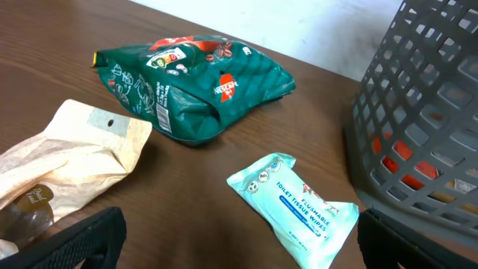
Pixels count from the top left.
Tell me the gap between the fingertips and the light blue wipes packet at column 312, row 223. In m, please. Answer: 0.148 m.
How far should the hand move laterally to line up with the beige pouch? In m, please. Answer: Left by 0.140 m.
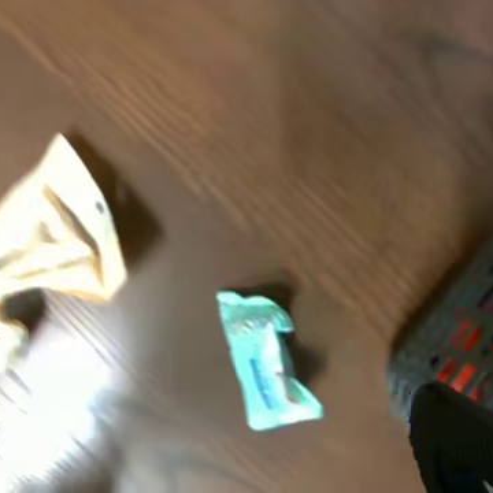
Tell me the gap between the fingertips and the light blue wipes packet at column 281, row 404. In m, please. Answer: 0.311 m.
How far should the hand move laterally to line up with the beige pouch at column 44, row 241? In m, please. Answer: Left by 0.130 m.
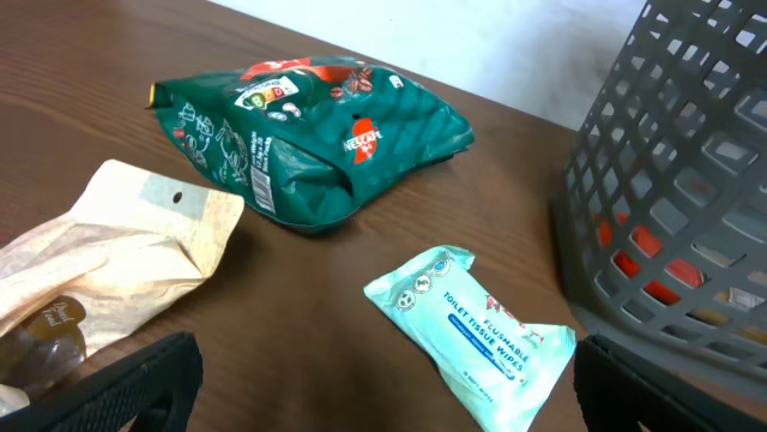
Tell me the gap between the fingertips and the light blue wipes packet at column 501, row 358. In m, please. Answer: 0.148 m.
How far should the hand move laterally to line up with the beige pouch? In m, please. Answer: Left by 0.140 m.
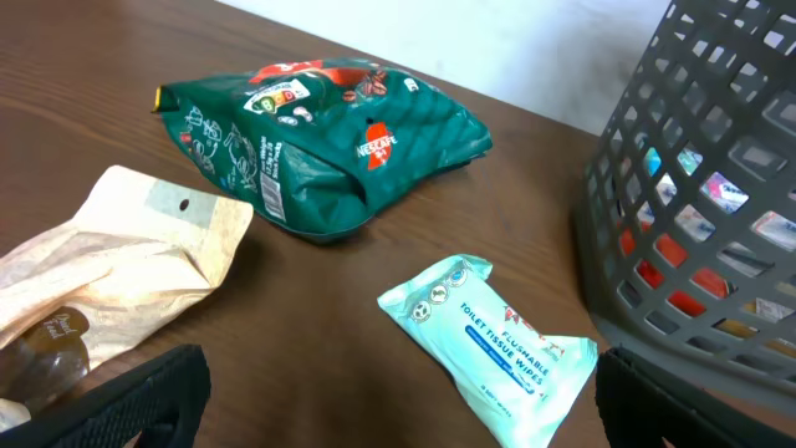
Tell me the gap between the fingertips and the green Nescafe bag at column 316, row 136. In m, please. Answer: 0.212 m.
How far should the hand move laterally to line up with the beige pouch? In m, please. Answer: Left by 0.140 m.
